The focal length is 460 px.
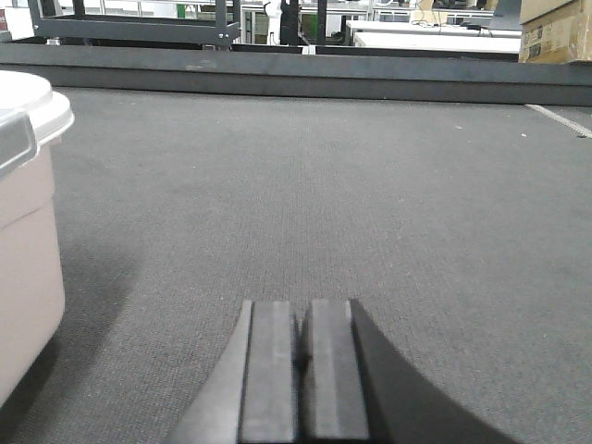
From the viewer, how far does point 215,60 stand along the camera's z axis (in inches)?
36.02

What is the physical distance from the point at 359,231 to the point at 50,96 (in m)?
0.29

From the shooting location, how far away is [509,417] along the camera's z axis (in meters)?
0.26

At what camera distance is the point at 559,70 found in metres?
0.92

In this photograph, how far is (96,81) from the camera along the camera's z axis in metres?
0.93

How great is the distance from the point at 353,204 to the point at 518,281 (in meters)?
0.18

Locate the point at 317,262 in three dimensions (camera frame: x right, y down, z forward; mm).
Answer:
(19, 49, 396)

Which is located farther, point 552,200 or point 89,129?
point 89,129

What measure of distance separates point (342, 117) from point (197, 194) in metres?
0.39

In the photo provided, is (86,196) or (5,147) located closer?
(5,147)

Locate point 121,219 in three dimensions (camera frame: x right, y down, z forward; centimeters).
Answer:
(-17.3, 1.4, 45.6)

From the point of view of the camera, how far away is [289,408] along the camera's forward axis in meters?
0.08

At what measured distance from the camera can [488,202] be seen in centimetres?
51.9

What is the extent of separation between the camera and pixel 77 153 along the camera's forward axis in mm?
615

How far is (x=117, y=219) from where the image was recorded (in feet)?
1.49

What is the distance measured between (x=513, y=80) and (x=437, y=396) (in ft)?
3.22

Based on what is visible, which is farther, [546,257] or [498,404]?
[546,257]
